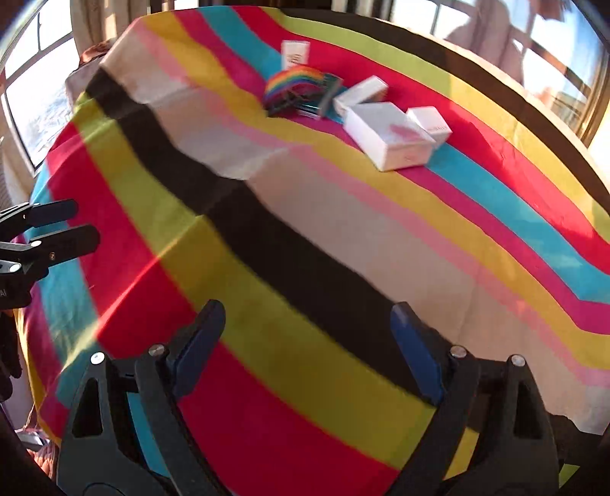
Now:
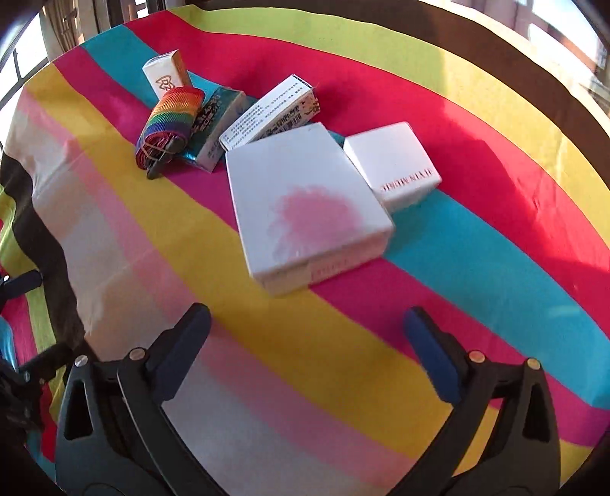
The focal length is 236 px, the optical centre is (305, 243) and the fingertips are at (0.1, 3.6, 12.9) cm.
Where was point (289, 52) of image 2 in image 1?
[368, 63]
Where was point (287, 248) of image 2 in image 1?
[397, 139]
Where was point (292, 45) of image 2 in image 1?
[366, 58]
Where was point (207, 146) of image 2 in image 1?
[324, 102]
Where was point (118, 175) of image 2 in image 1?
[242, 109]
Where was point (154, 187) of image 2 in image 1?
[276, 120]
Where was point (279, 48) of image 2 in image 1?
[360, 59]
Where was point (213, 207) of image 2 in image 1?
[331, 133]
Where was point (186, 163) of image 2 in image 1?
[302, 111]
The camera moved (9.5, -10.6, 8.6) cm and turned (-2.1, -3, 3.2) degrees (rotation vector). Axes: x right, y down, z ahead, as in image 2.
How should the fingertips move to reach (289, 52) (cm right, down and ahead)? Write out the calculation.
Same point in image 1: (368, 63)
Lens distortion: too large to triangulate
Depth by eye ≈ 15.9 cm
Right of the camera ≈ -1.4 cm
Down from the camera ≈ -17.0 cm
Offset = (right, down, depth) - fingertips = (-1.4, -17.0, 15.9) - (0.1, 3.6, 12.9) = (-1.5, -20.6, 3.0) cm
Between the fingers? no
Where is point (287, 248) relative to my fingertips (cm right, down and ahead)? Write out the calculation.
Same point in image 1: (397, 139)
Lens distortion: too large to triangulate
Depth by eye ≈ 9.7 cm
Right of the camera = (x - centre x) × depth / focal length = (287 - 305) × 9.7 / 236 = -0.7 cm
Down from the camera = (y - centre y) × depth / focal length = (248 - 243) × 9.7 / 236 = 0.2 cm
Offset = (right, down, depth) - fingertips = (-0.7, 0.2, 9.7) - (0.1, 3.6, 12.9) = (-0.8, -3.4, -3.2) cm
Between the fingers? no
